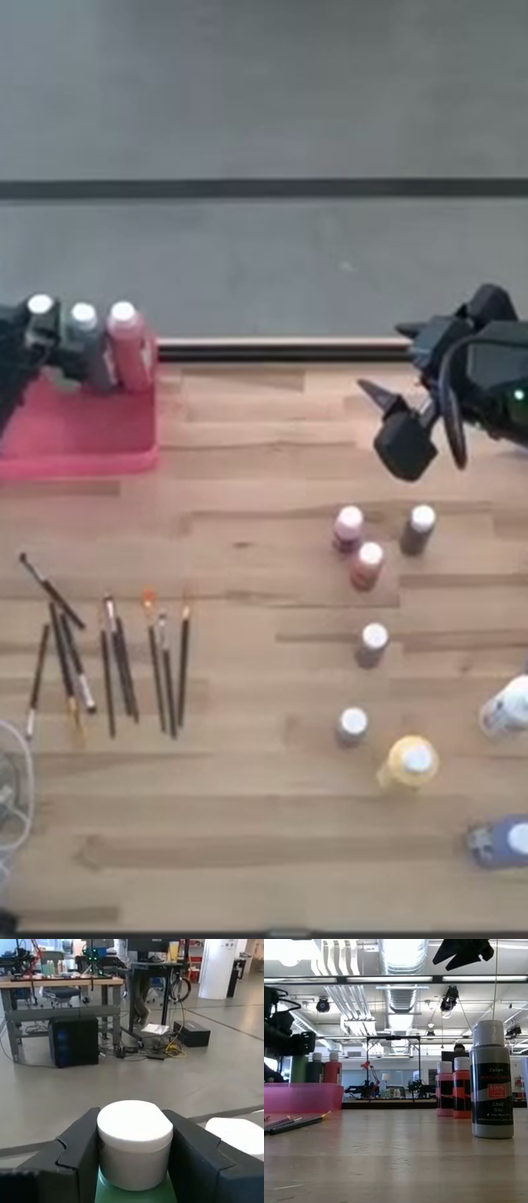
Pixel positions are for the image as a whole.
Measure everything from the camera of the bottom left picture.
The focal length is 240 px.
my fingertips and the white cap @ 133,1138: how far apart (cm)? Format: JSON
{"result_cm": 3}
